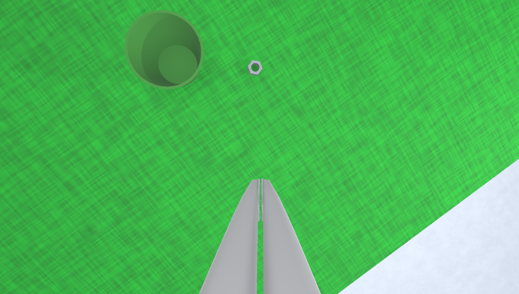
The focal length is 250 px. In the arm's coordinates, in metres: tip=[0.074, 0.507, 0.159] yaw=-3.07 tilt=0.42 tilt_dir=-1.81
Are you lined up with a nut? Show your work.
Nut: at (257, 64)
Spot straight below the gripper: (238, 141)
Offset right in the picture ~ 0.029 m
Offset up in the picture ~ 0.115 m
Picture right, in the arm's axes = (cos(yaw), sin(yaw)) = (cos(-3.07), sin(-3.07)) = (-0.997, -0.072)
Picture up, in the arm's axes = (-sin(yaw), cos(yaw)) = (0.072, -0.997)
Move = offset right * picture right + offset up * picture up = 0.029 * (-0.997, -0.072) + 0.115 * (0.072, -0.997) = (-0.021, -0.117) m
Target = tip + move = (0.074, 0.507) + (-0.021, -0.117) = (0.053, 0.390) m
Length of the move = sqrt((-0.021)**2 + (-0.117)**2) = 0.119 m
Lined up (within 0.02 m)? 0.119 >= 0.02, so no
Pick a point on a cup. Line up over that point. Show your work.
Cup: at (164, 49)
Spot straight below the gripper: (238, 141)
Offset right in the picture ~ -0.105 m
Offset up in the picture ~ 0.132 m
Picture right, in the arm's axes = (cos(yaw), sin(yaw)) = (cos(-3.07), sin(-3.07)) = (-0.997, -0.072)
Picture up, in the arm's axes = (-sin(yaw), cos(yaw)) = (0.072, -0.997)
Move = offset right * picture right + offset up * picture up = -0.105 * (-0.997, -0.072) + 0.132 * (0.072, -0.997) = (0.114, -0.124) m
Target = tip + move = (0.074, 0.507) + (0.114, -0.124) = (0.188, 0.383) m
Length of the move = sqrt(0.114**2 + (-0.124)**2) = 0.168 m
Lined up to begin with (within 0.02 m)? 0.168 >= 0.02, so no
